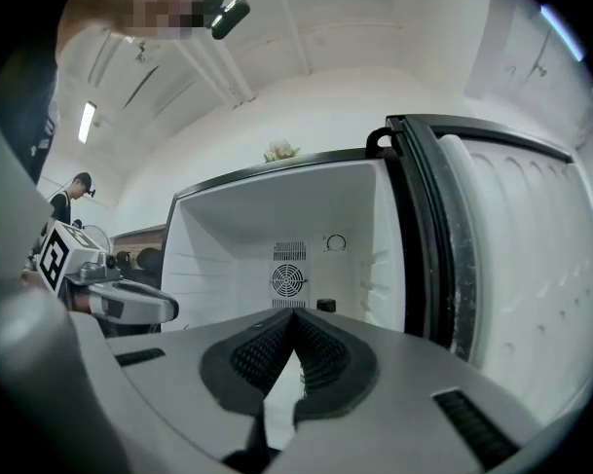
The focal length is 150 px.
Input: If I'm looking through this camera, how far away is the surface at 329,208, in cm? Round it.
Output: 26 cm
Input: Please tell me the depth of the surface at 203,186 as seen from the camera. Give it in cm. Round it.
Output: 24 cm
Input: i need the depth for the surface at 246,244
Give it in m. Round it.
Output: 0.43 m
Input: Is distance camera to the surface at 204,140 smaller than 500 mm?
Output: no
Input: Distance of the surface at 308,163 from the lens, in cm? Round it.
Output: 19 cm
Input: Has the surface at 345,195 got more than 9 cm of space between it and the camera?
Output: yes
